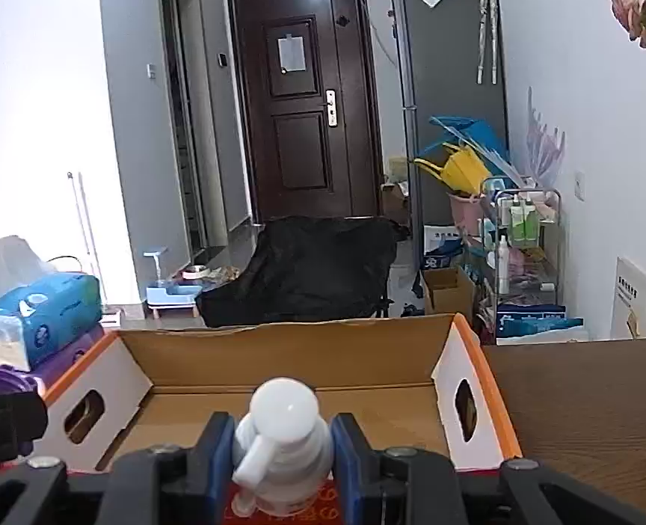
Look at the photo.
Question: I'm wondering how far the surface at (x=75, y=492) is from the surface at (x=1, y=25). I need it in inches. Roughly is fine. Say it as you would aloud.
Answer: One hundred twenty-nine inches.

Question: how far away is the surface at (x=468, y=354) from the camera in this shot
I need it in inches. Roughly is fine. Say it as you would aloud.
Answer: Seventeen inches.

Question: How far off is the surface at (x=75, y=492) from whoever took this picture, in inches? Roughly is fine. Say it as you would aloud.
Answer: Three inches.

